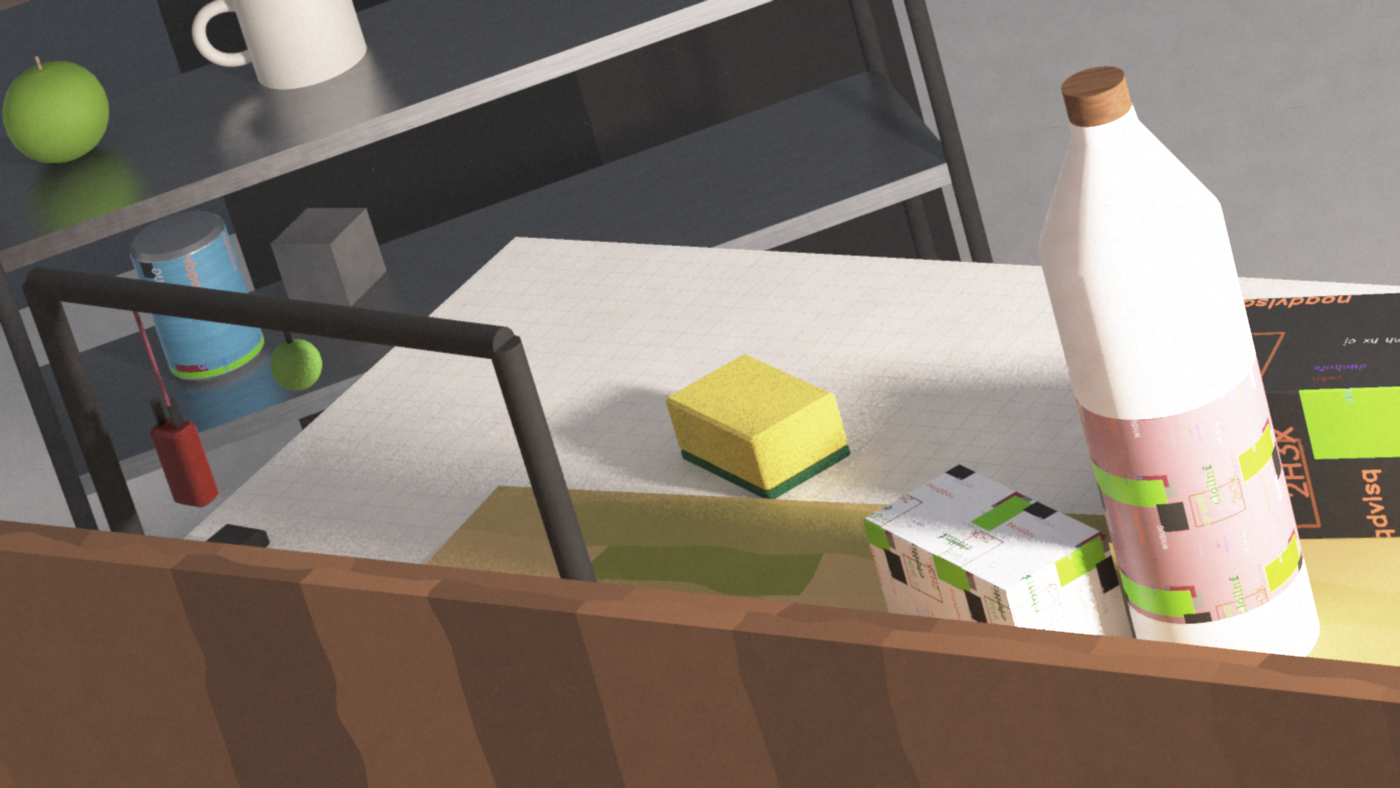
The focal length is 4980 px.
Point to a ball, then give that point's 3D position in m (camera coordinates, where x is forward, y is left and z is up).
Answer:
(296, 365), at (2.534, 0.205, 0.015)

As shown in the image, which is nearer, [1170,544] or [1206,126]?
[1170,544]

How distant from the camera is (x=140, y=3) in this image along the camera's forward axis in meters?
5.274

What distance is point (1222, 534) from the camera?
7.742 ft

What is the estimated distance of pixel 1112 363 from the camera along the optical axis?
2322mm

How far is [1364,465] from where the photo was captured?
246.7 centimetres

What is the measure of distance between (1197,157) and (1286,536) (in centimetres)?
260.5

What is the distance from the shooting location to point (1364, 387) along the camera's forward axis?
2.444 meters

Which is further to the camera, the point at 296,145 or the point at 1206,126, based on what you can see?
the point at 1206,126

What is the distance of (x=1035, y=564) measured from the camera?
7.872 feet

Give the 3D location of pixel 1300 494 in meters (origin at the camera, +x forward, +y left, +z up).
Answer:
(2.490, -0.300, -0.050)

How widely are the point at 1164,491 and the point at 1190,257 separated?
0.120m

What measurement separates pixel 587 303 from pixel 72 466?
79.3cm

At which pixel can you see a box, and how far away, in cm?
(994, 559), 241.4 cm

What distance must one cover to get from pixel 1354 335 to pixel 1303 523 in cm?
9.8

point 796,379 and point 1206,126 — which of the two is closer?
point 796,379

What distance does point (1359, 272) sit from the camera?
15.307 feet

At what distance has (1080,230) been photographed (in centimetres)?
230.3

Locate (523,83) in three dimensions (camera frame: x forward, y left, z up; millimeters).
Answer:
(3616, 128, 226)
